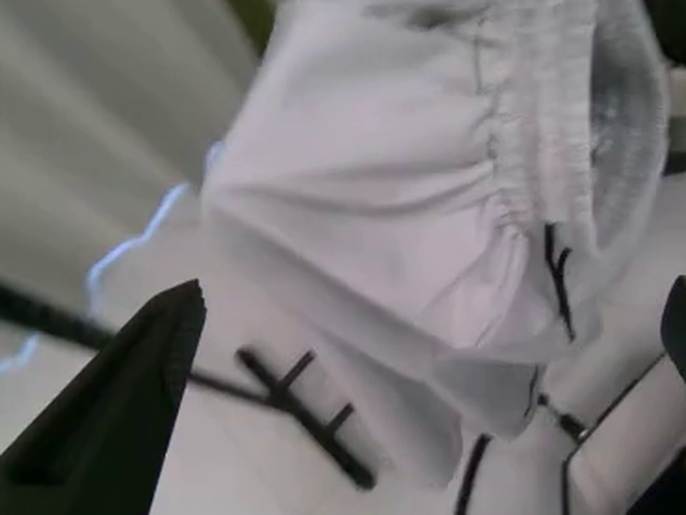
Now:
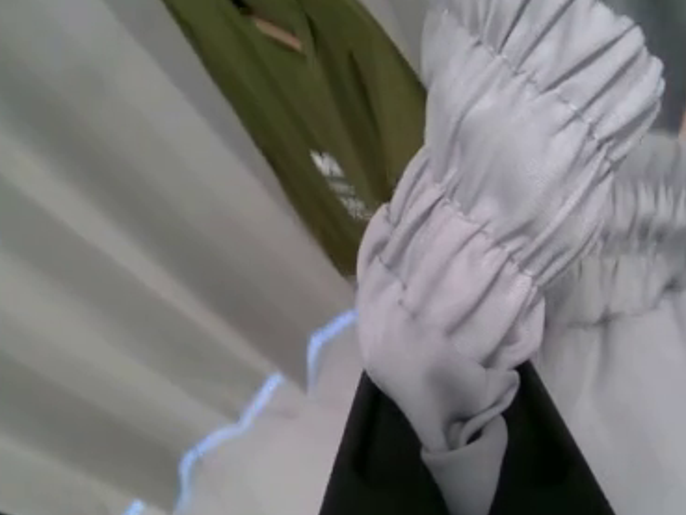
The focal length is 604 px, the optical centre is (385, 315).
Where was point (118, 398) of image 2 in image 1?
[19, 208]
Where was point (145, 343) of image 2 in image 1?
[43, 150]
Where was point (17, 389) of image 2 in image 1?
out of view
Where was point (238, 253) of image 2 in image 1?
[133, 56]
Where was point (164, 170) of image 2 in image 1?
out of view
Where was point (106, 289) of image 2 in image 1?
out of view
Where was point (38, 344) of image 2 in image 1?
out of view
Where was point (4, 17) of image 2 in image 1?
out of view
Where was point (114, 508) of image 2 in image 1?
hidden
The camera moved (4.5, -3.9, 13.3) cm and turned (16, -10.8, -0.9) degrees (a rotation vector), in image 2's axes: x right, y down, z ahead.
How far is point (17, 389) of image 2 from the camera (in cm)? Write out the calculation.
Match in image 1: out of view, so can't triangulate
Estimated depth ~ 111.7 cm
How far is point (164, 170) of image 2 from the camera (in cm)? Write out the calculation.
Match in image 1: out of view, so can't triangulate
Estimated depth ~ 107.2 cm
